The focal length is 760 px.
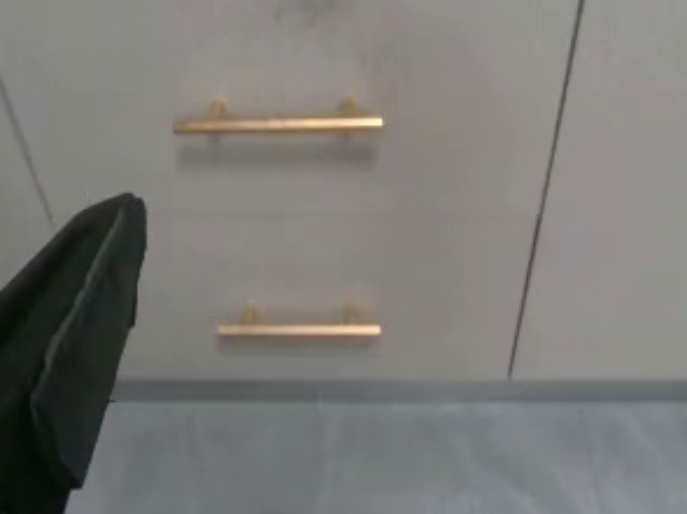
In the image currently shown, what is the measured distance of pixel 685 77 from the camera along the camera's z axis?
1.799ft

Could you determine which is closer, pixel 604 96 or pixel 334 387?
pixel 604 96

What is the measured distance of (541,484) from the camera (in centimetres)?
78.5

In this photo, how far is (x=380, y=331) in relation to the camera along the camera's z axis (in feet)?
2.555

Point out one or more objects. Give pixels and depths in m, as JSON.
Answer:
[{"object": "drawers", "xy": [273, 47], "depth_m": 0.535}]

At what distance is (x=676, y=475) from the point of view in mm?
779

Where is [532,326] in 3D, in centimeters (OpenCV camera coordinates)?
(19.5, 7.2, 78.1)

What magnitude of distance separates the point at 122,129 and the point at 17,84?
0.079 metres

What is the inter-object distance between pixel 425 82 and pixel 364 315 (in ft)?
0.912

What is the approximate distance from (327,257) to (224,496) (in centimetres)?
29.3

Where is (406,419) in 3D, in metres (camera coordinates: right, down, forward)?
(0.070, 0.180, 0.844)

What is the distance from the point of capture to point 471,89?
560 mm

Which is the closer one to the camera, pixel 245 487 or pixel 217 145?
pixel 217 145

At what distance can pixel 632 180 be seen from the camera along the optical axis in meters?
0.625

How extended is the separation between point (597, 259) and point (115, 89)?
0.447 m

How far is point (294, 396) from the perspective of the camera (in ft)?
2.870

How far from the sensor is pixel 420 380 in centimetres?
85.5
